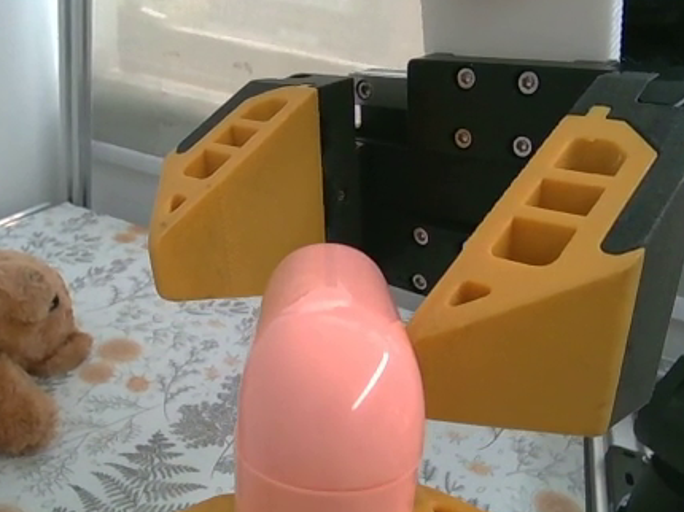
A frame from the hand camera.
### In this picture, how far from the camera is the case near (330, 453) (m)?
0.061 m, roughly.

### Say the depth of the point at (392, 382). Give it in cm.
Close to 6.5 cm.

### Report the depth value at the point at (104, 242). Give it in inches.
That's 30.5 in.

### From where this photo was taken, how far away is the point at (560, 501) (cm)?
It's roughly 49.9 cm from the lens.

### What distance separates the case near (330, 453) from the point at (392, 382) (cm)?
Approximately 1.0 cm.

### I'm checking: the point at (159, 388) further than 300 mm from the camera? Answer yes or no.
yes

